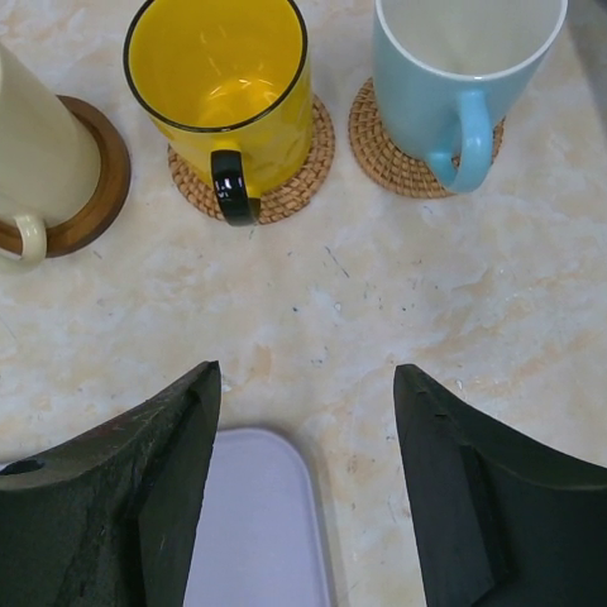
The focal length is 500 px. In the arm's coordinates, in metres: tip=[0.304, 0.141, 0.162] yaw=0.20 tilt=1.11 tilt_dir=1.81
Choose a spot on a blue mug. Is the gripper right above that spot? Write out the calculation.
Blue mug: at (455, 62)
Where the gripper would land: (330, 400)
Offset right in the image ≈ 0.079 m
Offset up in the image ≈ 0.199 m
Image right, in the arm's axes = (cos(yaw), sin(yaw)) = (cos(0.20), sin(0.20)) = (0.980, 0.199)
Image up, in the arm's axes = (-sin(yaw), cos(yaw)) = (-0.199, 0.980)
Move = offset right × image right + offset up × image up = 0.079 × (0.980, 0.199) + 0.199 × (-0.199, 0.980) = (0.038, 0.211) m
Target = tip + move = (0.304, 0.141) + (0.038, 0.211) = (0.342, 0.352) m
Distance to move = √(0.038² + 0.211²) = 0.214 m
Lined up (within 0.02 m)? 0.214 ≥ 0.02, so no
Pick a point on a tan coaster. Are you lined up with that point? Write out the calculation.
Tan coaster: at (400, 173)
Where the gripper would land: (330, 400)
Offset right in the image ≈ 0.045 m
Offset up in the image ≈ 0.138 m
Image right, in the arm's axes = (cos(yaw), sin(yaw)) = (cos(0.20), sin(0.20)) = (0.980, 0.199)
Image up, in the arm's axes = (-sin(yaw), cos(yaw)) = (-0.199, 0.980)
Move = offset right × image right + offset up × image up = 0.045 × (0.980, 0.199) + 0.138 × (-0.199, 0.980) = (0.017, 0.144) m
Target = tip + move = (0.304, 0.141) + (0.017, 0.144) = (0.321, 0.285) m
Distance to move = √(0.017² + 0.144²) = 0.145 m
Lined up (within 0.02 m)? 0.145 ≥ 0.02, so no
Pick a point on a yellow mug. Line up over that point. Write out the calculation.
Yellow mug: at (216, 68)
Where the gripper would land: (330, 400)
Offset right in the image ≈ -0.064 m
Offset up in the image ≈ 0.193 m
Image right, in the arm's axes = (cos(yaw), sin(yaw)) = (cos(0.20), sin(0.20)) = (0.980, 0.199)
Image up, in the arm's axes = (-sin(yaw), cos(yaw)) = (-0.199, 0.980)
Move = offset right × image right + offset up × image up = -0.064 × (0.980, 0.199) + 0.193 × (-0.199, 0.980) = (-0.101, 0.176) m
Target = tip + move = (0.304, 0.141) + (-0.101, 0.176) = (0.203, 0.317) m
Distance to move = √((-0.101)² + 0.176²) = 0.203 m
Already lined up (within 0.02 m)? 0.203 ≥ 0.02, so no
